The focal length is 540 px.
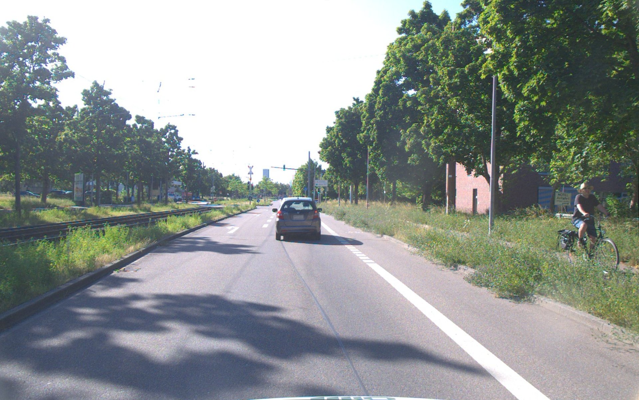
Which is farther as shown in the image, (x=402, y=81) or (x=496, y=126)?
(x=402, y=81)

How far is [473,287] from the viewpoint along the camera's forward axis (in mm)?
9434

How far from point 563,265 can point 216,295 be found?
5671 millimetres

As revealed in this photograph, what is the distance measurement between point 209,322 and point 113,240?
28.5 ft

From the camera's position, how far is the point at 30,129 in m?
29.5

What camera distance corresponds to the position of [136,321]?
6689 millimetres

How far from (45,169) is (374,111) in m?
45.7

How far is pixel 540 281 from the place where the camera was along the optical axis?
336 inches

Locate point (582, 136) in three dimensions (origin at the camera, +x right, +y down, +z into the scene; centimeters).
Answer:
(817, -183, 1701)

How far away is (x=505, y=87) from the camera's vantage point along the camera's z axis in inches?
577

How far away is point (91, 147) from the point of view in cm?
3893

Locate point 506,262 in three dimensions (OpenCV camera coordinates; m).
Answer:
(3.12, 1.08, 9.21)

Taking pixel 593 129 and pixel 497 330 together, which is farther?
pixel 593 129

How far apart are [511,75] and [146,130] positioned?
4313cm

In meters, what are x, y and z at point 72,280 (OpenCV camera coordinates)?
(-4.25, 1.34, 9.05)

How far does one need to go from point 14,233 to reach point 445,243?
18.8 meters

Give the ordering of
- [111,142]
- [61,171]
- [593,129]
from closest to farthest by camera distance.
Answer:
[593,129], [111,142], [61,171]

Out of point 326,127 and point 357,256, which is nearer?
point 357,256

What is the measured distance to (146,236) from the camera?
55.5ft

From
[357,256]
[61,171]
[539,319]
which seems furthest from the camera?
[61,171]

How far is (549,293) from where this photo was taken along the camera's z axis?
25.7 ft

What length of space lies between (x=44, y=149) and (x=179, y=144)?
49.3 ft

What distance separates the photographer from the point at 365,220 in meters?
24.8
